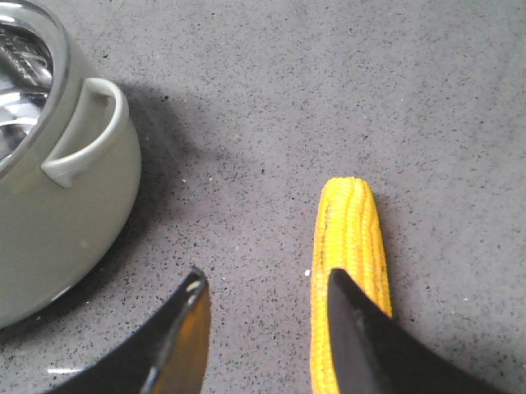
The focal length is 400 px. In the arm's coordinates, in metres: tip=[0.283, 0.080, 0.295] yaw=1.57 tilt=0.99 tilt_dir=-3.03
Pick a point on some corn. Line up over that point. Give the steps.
Corn: at (348, 235)
Going straight down, the gripper lands at: (310, 384)
Offset right in the picture ~ 0.034 m
Offset up in the picture ~ 0.086 m
Picture right, in the arm's axes = (cos(yaw), sin(yaw)) = (cos(1.57), sin(1.57)) = (0.001, 1.000)
Picture up, in the arm's axes = (-sin(yaw), cos(yaw)) = (-1.000, 0.001)
Move = offset right * picture right + offset up * picture up = 0.034 * (0.001, 1.000) + 0.086 * (-1.000, 0.001) = (-0.086, 0.034) m
Goal = tip + move = (0.283, 0.080) + (-0.086, 0.034) = (0.197, 0.114) m
Distance to move = sqrt((-0.086)**2 + 0.034**2) = 0.092 m
Lined up already (within 0.02 m)? 0.092 >= 0.02, so no
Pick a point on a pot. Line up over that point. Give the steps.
Pot: at (70, 155)
Going straight down, the gripper lands at: (310, 384)
Offset right in the picture ~ -0.121 m
Offset up in the picture ~ 0.114 m
Picture right, in the arm's axes = (cos(yaw), sin(yaw)) = (cos(1.57), sin(1.57)) = (0.001, 1.000)
Picture up, in the arm's axes = (-sin(yaw), cos(yaw)) = (-1.000, 0.001)
Move = offset right * picture right + offset up * picture up = -0.121 * (0.001, 1.000) + 0.114 * (-1.000, 0.001) = (-0.114, -0.121) m
Goal = tip + move = (0.283, 0.080) + (-0.114, -0.121) = (0.169, -0.041) m
Distance to move = sqrt((-0.114)**2 + (-0.121)**2) = 0.166 m
Lined up already (within 0.02 m)? 0.166 >= 0.02, so no
